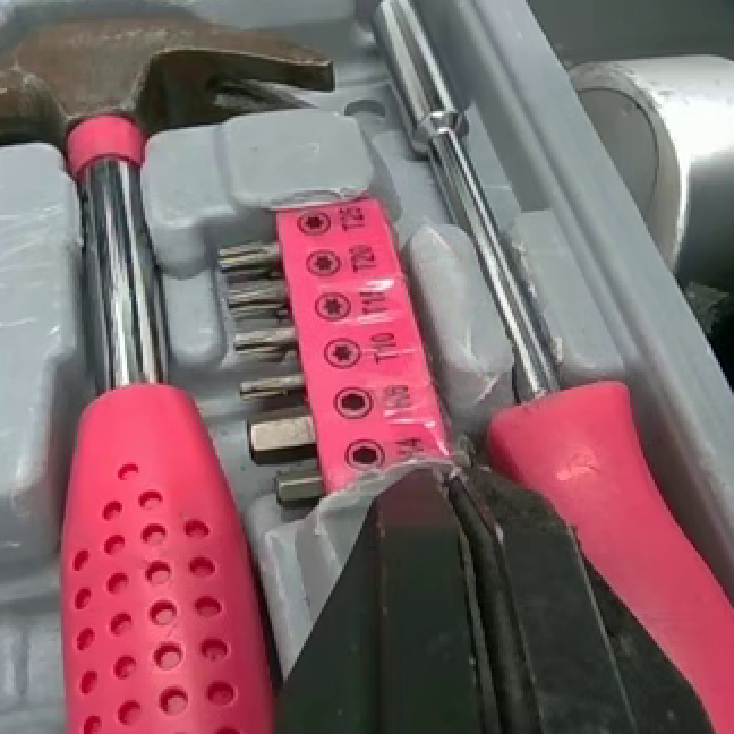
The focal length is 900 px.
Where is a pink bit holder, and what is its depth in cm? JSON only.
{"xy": [352, 329], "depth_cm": 11.3}
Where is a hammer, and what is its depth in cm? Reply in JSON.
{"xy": [75, 80], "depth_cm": 13.6}
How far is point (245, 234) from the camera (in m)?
0.125
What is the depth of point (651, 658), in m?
0.067
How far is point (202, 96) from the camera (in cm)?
14.5
